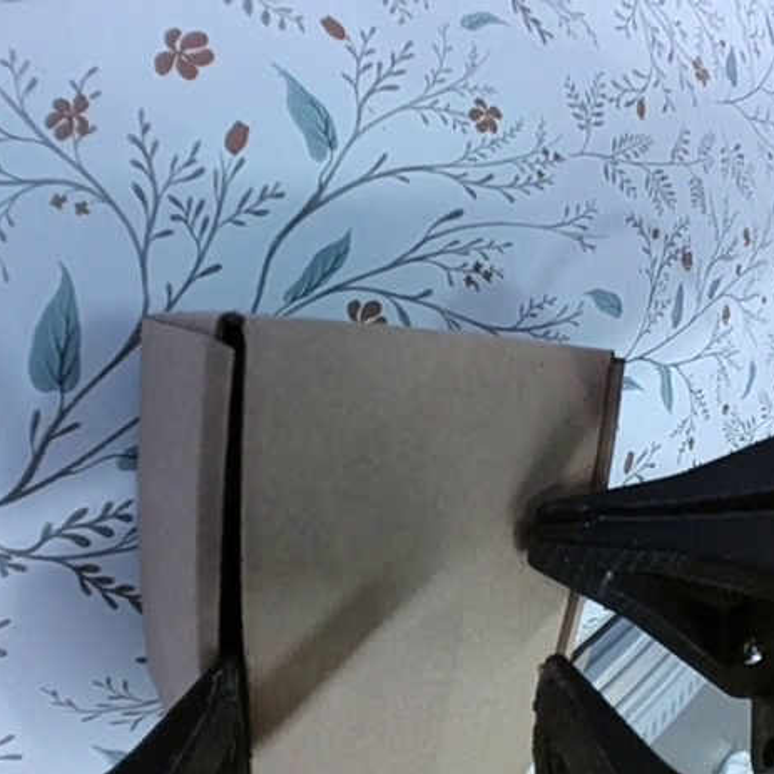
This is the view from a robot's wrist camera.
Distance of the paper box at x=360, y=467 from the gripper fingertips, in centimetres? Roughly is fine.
4

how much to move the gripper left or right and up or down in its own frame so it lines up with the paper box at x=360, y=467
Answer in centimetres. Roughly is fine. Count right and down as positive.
(-1, -3)

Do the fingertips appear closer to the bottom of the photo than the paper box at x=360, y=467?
yes

